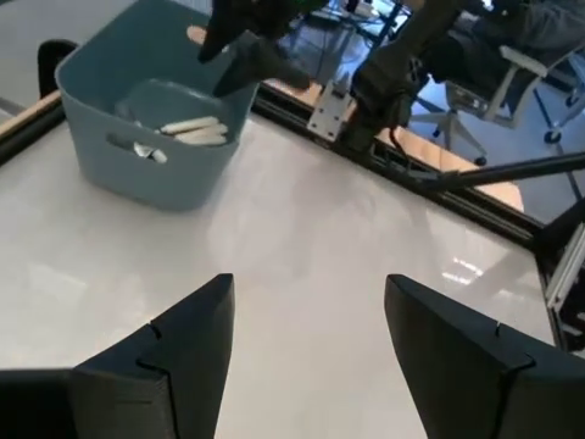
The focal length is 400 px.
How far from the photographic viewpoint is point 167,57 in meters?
0.561

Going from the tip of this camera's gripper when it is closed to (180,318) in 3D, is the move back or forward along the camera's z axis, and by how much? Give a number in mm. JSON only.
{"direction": "back", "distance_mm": 34}

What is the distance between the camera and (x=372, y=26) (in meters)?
2.754

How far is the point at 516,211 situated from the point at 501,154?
2324 millimetres

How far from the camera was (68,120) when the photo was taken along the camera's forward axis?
14.39 inches

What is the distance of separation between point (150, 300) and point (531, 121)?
3.912 metres

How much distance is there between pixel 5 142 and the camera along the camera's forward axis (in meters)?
0.408

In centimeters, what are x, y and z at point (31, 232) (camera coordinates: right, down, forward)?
(-26.1, 1.3, 37.9)

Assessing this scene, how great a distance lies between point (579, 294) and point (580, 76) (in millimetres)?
3842

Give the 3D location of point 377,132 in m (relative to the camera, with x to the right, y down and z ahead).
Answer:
(0.133, -0.138, 0.635)

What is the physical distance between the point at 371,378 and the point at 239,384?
0.494 ft

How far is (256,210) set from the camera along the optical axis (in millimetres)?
522

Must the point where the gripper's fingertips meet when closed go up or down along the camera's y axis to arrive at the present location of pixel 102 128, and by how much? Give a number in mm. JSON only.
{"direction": "up", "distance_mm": 105}

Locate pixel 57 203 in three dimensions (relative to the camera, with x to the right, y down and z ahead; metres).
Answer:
(-0.252, -0.018, 0.409)

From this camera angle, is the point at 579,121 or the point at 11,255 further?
the point at 579,121

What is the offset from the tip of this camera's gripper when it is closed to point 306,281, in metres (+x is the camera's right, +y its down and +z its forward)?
(0.011, 0.055, 0.372)

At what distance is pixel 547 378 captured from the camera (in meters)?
0.056

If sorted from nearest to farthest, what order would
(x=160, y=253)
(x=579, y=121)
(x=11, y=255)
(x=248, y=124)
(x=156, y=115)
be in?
(x=11, y=255) → (x=160, y=253) → (x=156, y=115) → (x=248, y=124) → (x=579, y=121)

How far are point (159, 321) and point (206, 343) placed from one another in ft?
0.033

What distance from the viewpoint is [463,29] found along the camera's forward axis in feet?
6.912

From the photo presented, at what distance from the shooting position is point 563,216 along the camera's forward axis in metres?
0.678

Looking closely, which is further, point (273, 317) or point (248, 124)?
point (248, 124)

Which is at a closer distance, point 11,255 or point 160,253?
point 11,255

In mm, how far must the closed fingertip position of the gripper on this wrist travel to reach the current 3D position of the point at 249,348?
315

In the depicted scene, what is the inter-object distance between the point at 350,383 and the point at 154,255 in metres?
0.251

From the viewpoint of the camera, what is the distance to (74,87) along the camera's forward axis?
392 millimetres

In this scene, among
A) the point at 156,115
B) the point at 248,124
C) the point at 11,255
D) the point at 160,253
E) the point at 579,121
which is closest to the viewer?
the point at 11,255
